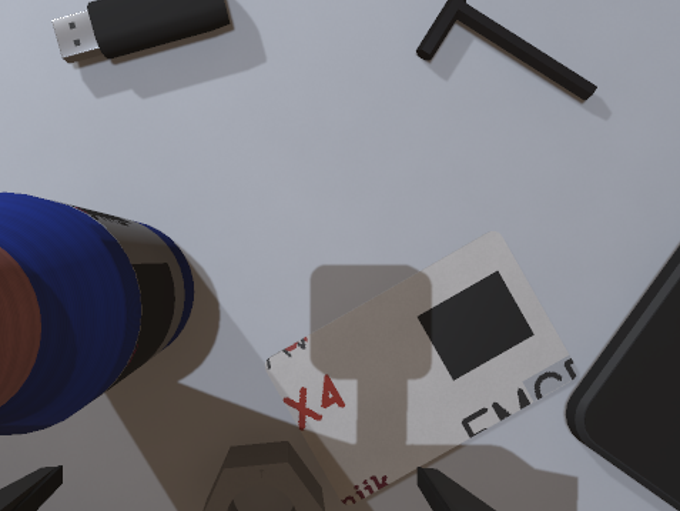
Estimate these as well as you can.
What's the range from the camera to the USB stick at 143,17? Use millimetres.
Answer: Roughly 141 mm from the viewpoint.
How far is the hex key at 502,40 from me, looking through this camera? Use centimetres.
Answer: Its depth is about 15.9 cm.
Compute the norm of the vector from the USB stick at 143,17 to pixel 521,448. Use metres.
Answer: Just about 0.177 m.
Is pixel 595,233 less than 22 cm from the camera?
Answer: yes
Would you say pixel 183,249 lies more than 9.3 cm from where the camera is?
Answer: yes
